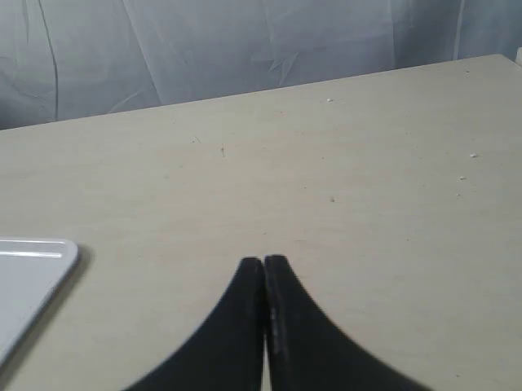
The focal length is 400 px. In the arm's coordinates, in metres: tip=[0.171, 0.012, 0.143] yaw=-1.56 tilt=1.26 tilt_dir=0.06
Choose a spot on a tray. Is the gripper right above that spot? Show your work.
Tray: pixel (33, 273)
Spot straight below the gripper: below the image
Error right in the image ≈ -0.247 m
Error up in the image ≈ 0.179 m
Image right, in the arm's axes = (cos(yaw), sin(yaw)) = (cos(-1.56), sin(-1.56)) = (0.011, -1.000)
Image up, in the arm's axes = (-sin(yaw), cos(yaw)) = (1.000, 0.011)
Move = error right × image right + error up × image up = -0.247 × (0.011, -1.000) + 0.179 × (1.000, 0.011) = (0.176, 0.249) m
Target = tip + move = (0.171, 0.012) + (0.176, 0.249) = (0.347, 0.261) m
Length of the move = √(0.176² + 0.249²) = 0.305 m
Lined up (within 0.02 m)? 0.305 ≥ 0.02, so no
